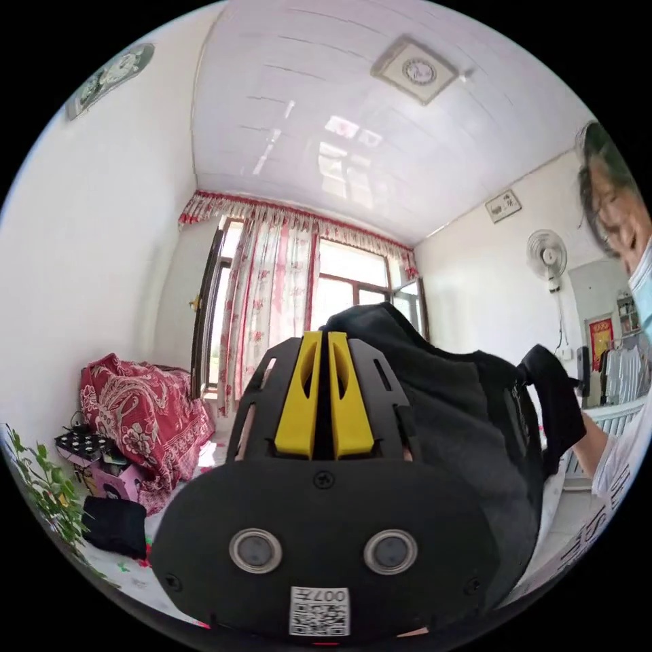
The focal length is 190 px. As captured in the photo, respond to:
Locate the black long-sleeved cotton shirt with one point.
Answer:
[468,421]

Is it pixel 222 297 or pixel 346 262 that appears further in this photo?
pixel 346 262

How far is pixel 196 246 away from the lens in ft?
6.259

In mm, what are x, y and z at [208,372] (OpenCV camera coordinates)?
(-1424, 487, 1988)

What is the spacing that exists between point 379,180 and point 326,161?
778 millimetres

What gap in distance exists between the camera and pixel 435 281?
2875 millimetres

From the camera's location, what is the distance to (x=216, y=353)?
206.8 centimetres

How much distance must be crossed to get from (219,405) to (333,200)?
3.217 meters

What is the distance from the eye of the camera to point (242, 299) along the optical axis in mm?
2195

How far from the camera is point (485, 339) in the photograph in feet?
6.431

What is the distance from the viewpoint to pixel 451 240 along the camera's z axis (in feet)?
8.503

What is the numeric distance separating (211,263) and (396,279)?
10.050 feet

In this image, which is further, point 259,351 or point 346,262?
point 346,262

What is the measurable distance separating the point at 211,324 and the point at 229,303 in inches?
13.67

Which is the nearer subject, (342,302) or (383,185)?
(383,185)

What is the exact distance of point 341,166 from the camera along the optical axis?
189.8 cm

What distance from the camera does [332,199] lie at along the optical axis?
2509 mm

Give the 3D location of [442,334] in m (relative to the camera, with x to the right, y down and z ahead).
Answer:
(1.774, 0.045, 2.649)
